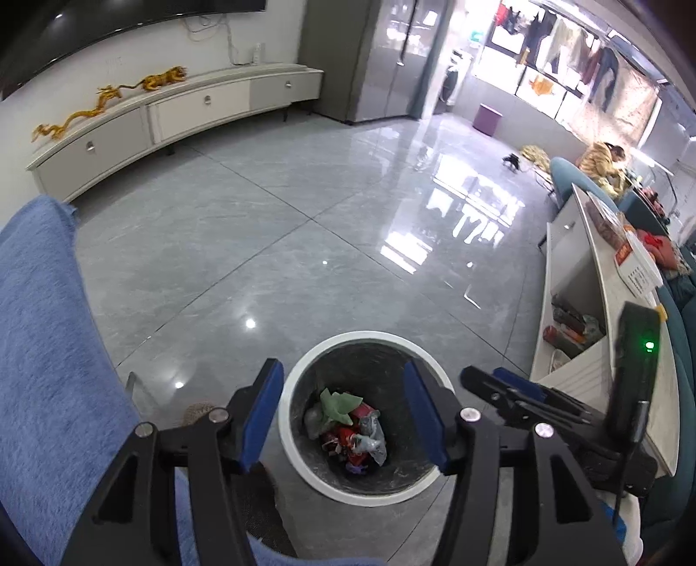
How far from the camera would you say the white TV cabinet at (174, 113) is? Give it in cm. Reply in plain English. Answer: Looking through the camera, the white TV cabinet at (174, 113) is about 87 cm away.
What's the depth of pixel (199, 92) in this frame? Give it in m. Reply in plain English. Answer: The estimated depth of pixel (199, 92) from the camera is 0.89 m.
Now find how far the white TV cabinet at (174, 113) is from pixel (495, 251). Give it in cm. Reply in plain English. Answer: The segment joining pixel (495, 251) and the white TV cabinet at (174, 113) has a length of 163 cm.
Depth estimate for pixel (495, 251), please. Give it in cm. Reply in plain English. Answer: In camera coordinates, pixel (495, 251) has a depth of 102 cm.
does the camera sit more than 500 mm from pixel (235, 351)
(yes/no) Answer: Yes.
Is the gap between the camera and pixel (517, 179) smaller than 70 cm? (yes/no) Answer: No.
